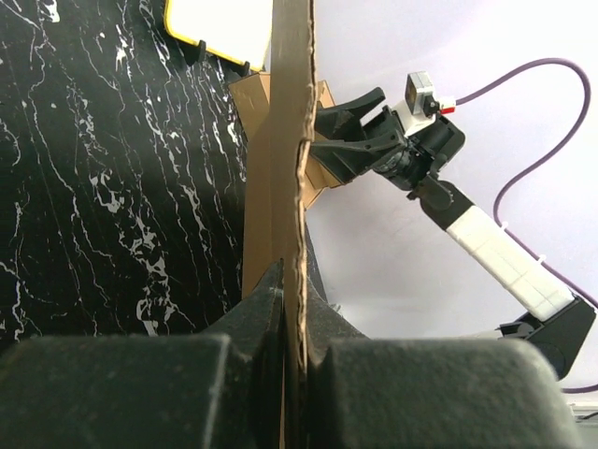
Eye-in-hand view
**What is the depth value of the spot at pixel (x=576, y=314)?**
It's 18.5 in away.

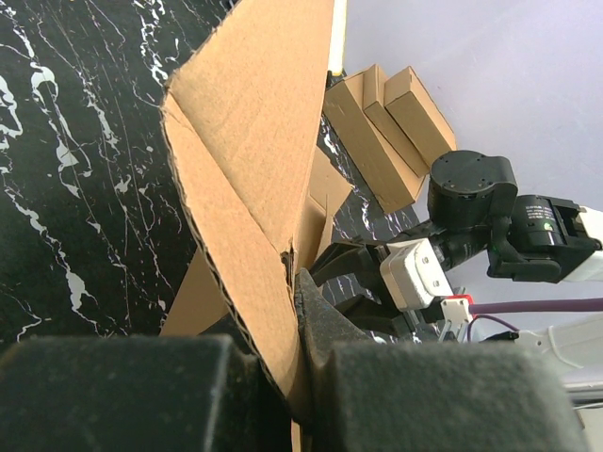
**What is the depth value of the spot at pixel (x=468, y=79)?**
It's 30.3 in away.

